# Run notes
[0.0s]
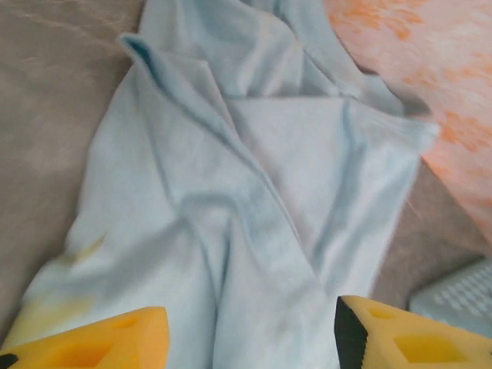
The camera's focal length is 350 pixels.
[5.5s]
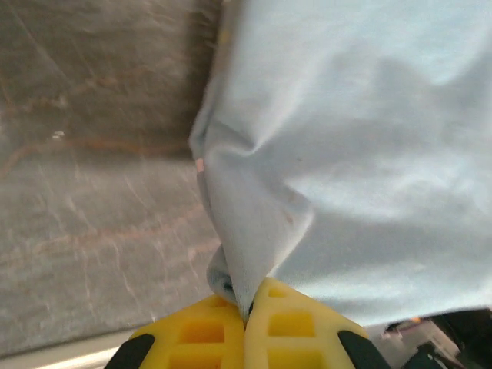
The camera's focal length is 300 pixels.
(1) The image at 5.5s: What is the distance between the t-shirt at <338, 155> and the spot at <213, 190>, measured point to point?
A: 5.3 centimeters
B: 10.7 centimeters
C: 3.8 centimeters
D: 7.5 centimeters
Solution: D
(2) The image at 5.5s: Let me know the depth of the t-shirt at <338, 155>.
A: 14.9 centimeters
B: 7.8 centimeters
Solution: A
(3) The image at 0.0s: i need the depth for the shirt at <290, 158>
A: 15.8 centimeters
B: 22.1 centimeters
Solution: B
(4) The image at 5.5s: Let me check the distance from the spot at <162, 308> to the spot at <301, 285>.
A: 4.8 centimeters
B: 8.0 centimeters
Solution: B
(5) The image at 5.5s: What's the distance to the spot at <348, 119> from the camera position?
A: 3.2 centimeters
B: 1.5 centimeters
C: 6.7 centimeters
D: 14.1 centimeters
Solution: D
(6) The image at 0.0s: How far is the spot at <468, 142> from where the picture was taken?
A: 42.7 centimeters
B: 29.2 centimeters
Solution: B
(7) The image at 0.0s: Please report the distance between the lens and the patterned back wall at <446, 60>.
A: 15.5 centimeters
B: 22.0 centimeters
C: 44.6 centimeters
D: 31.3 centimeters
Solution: B
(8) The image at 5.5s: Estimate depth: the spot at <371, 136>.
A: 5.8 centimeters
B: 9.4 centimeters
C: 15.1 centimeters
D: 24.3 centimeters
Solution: C
